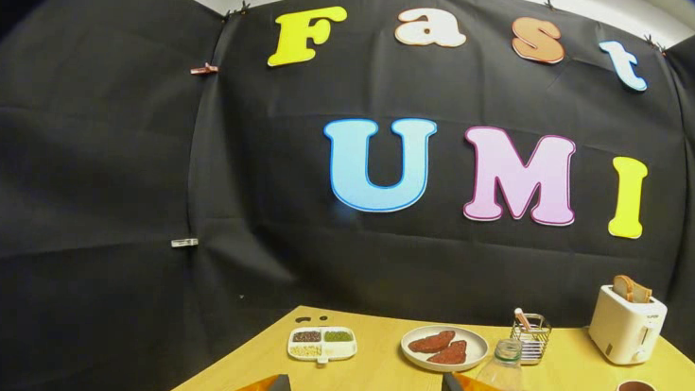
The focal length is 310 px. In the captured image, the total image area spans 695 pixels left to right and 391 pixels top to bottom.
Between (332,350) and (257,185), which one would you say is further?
(257,185)

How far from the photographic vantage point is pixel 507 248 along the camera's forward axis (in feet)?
2.732

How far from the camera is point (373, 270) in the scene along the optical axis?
919 mm

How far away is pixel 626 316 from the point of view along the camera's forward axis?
0.434 metres

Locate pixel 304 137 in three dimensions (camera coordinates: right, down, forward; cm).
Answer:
(-14.3, -22.8, 102.4)

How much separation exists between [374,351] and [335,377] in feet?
0.493

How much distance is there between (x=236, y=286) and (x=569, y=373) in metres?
1.060

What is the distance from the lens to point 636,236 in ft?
2.418

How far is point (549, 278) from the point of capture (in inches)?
30.92

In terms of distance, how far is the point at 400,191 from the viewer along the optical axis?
931mm

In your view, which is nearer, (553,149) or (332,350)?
(332,350)

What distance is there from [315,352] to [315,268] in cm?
38.9

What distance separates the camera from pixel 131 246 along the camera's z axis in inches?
30.74

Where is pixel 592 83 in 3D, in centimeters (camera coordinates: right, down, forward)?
(90.2, -57.0, 84.5)

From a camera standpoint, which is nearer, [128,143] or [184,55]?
[128,143]

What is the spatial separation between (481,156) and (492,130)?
11.0 cm

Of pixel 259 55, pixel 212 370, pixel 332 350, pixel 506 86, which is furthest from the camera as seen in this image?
pixel 259 55

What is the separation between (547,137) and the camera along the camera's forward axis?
85.4 centimetres

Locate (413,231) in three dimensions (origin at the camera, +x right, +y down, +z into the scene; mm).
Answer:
(198, 122, 905)

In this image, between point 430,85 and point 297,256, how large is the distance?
790 millimetres

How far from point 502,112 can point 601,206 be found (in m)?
0.491

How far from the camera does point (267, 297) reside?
0.982 meters

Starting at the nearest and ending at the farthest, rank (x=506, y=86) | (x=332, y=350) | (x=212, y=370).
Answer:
(x=212, y=370)
(x=332, y=350)
(x=506, y=86)
